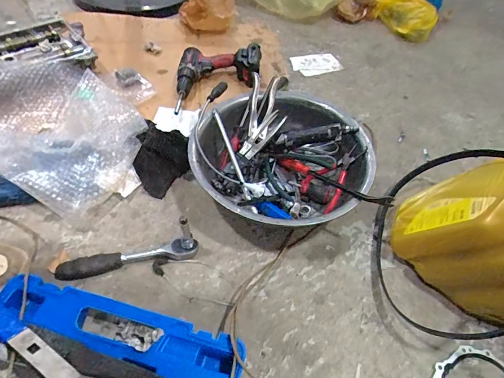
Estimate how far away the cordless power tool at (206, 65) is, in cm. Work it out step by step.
Edge pixels: (176, 73), (259, 73)
Actual size across the line of sight ≈ 22.4 cm
Size in the image = 259 − 176 = 83 px
Focal length ≈ 330 px
Depth = focal length × actual size / size in the image = 330 × 22.4 / 83 = 89.1 cm
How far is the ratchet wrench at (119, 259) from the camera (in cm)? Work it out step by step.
Edge pixels: (55, 279), (189, 227)
Actual size across the line of sight ≈ 25.5 cm
Size in the image = √((189 − 55)² + (279 − 227)²) = 144 px
Depth = focal length × actual size / size in the image = 330 × 25.5 / 144 = 58.4 cm
